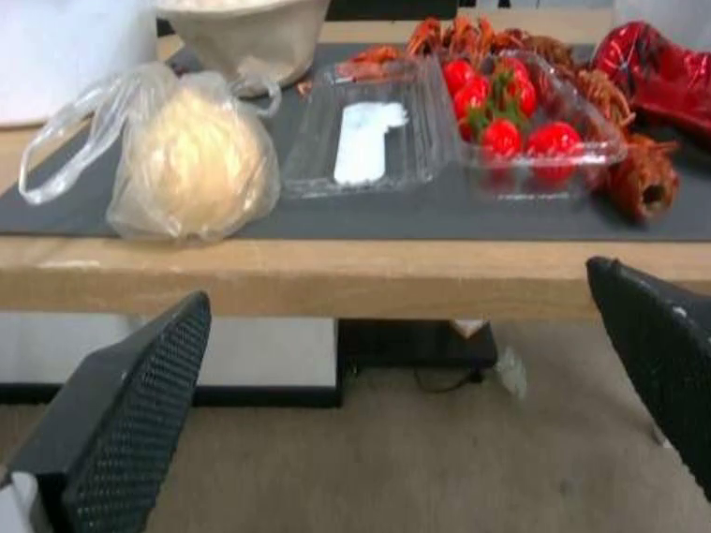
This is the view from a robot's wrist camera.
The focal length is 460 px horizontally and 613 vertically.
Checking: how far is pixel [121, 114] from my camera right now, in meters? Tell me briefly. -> Pixel [121, 114] appears at a camera distance of 0.240 m.
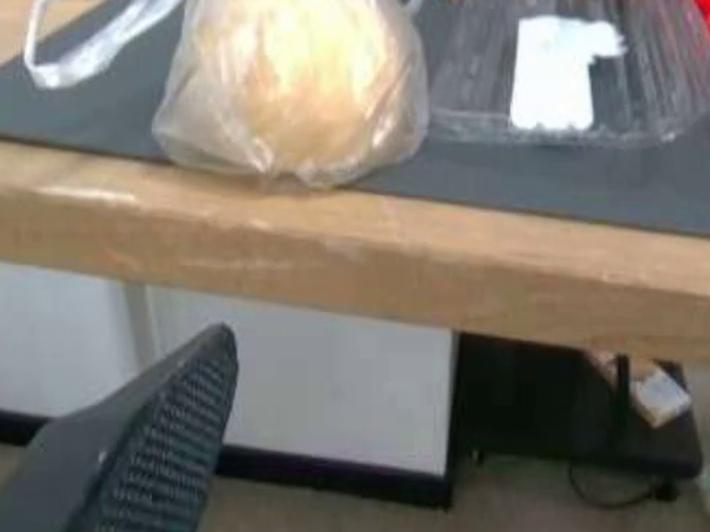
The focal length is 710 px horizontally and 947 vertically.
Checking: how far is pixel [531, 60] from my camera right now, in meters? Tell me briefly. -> Pixel [531, 60] appears at a camera distance of 0.317 m.
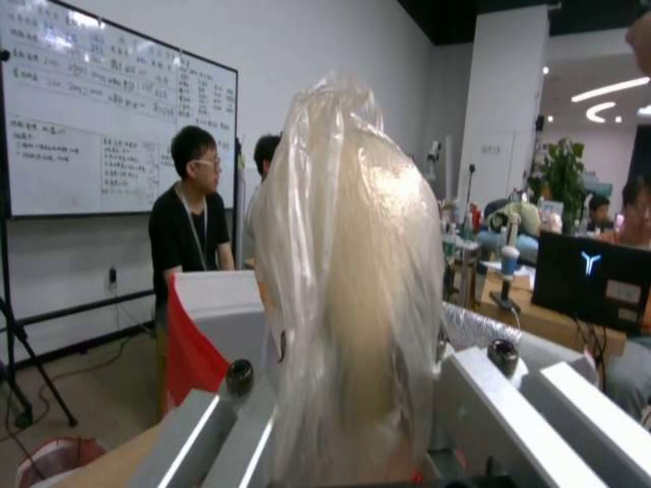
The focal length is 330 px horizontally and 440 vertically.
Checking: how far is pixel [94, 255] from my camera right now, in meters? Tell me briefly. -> Pixel [94, 255] appears at a camera distance of 2.201 m.
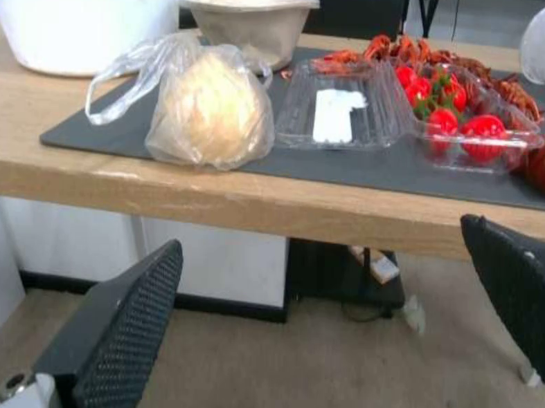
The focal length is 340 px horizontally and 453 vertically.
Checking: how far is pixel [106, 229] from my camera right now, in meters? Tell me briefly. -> Pixel [106, 229] appears at a camera distance of 1.058 m.
